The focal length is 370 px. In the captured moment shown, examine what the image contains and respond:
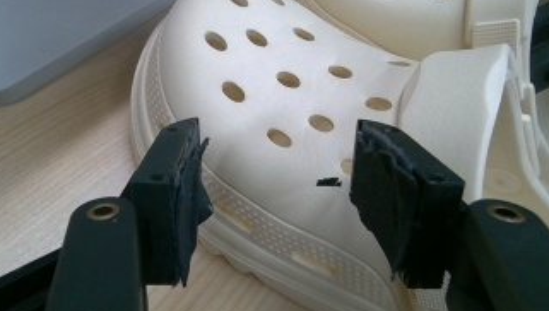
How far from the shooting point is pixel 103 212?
0.07m

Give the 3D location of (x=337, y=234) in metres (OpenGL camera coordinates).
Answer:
(0.021, -0.027, -0.128)

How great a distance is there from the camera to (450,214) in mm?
75

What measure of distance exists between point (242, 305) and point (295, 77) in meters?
0.10

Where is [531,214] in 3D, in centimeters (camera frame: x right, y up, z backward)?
(4.7, -1.1, -7.2)

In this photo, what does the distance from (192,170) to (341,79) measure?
78 mm

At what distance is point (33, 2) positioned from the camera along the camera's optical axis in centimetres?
18.3

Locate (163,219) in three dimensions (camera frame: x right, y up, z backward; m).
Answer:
(-0.022, -0.013, -0.073)

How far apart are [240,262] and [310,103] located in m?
0.07

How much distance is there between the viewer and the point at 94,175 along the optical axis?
0.550ft

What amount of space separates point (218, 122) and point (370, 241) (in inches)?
2.57

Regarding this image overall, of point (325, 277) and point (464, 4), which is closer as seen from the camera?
point (325, 277)

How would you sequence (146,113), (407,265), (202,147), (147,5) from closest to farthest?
(407,265)
(202,147)
(146,113)
(147,5)

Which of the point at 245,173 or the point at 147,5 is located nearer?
the point at 245,173

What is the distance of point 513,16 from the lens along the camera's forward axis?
0.507 feet

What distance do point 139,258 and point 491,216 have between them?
0.06m

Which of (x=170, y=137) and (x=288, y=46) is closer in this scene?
(x=170, y=137)

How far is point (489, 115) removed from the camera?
118mm

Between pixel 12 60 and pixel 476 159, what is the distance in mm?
195

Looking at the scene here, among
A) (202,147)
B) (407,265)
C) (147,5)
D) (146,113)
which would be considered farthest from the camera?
(147,5)

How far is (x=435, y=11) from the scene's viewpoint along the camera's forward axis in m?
0.17

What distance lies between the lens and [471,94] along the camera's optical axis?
122 millimetres

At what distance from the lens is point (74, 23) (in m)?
0.19
